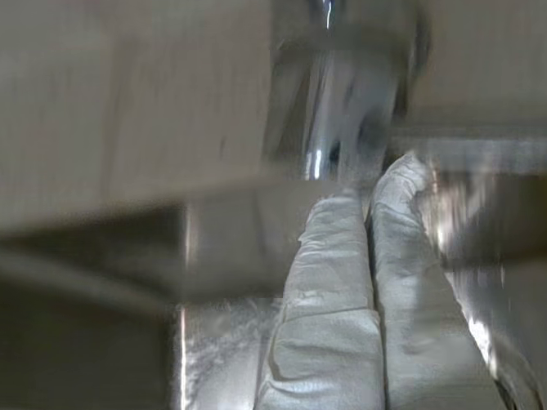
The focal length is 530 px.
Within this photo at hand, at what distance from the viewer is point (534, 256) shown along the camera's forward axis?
14.71 inches

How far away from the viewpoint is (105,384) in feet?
1.293

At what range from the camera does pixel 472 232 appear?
351 mm

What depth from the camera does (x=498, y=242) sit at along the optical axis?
1.178 ft

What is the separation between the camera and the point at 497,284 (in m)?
0.383

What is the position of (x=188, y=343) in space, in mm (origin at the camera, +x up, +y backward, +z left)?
(-122, -462, 74)

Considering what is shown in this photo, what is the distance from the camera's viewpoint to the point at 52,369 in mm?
356

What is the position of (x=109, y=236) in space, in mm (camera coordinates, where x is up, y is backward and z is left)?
(-19, -312, 95)

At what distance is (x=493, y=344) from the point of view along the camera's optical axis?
1.223 feet

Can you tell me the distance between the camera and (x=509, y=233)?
0.347 m

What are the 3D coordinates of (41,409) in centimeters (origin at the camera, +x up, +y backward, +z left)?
(-13.3, -34.2, 15.0)

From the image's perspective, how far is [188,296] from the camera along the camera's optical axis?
45.1 cm
